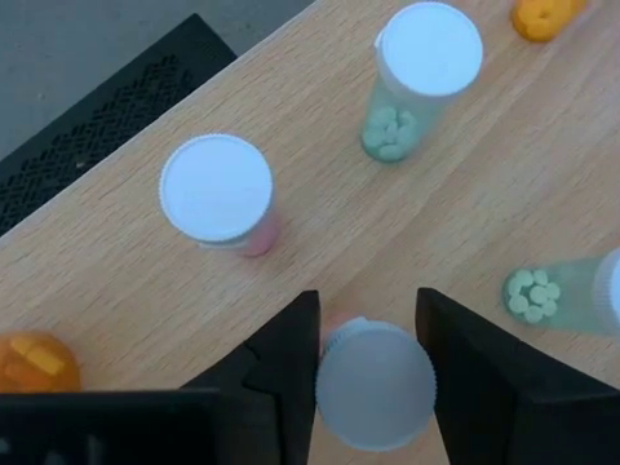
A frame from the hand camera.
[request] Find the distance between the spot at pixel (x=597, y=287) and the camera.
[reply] Somewhere near 3.9 in.
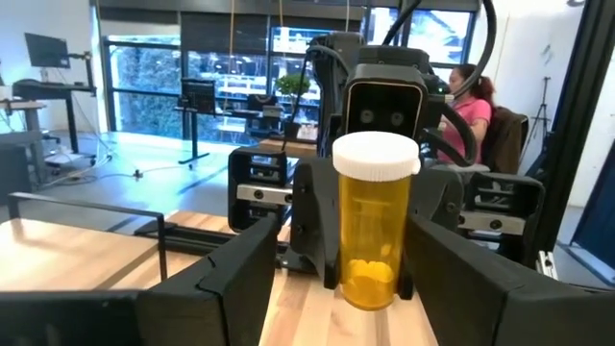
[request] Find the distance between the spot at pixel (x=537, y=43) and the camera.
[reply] Somewhere near 135.9 in.
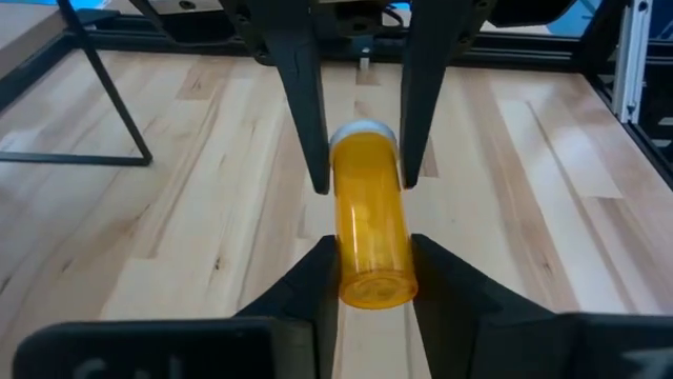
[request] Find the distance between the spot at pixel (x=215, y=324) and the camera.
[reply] Somewhere near 1.4 in.
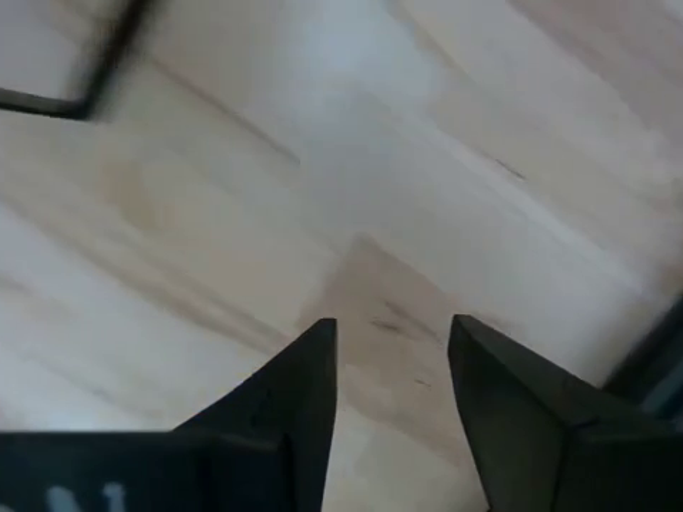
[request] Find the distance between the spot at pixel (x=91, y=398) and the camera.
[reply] Somewhere near 7.0 in.
